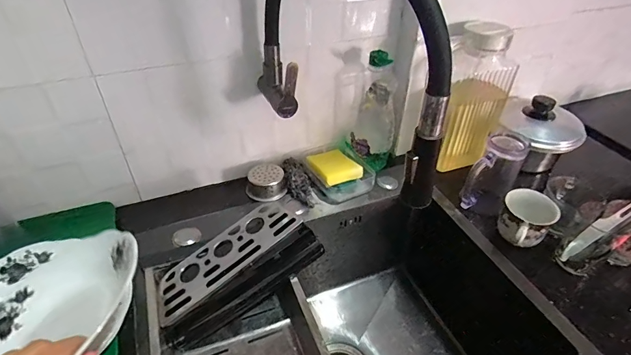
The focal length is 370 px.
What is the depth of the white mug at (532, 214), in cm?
56.8
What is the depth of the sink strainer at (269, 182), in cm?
66.8
